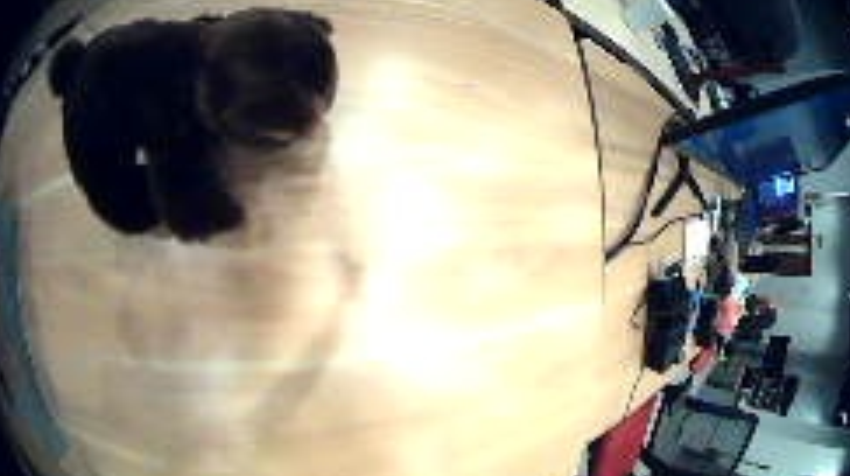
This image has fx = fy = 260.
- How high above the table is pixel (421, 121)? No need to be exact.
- Its height is 0 millimeters.
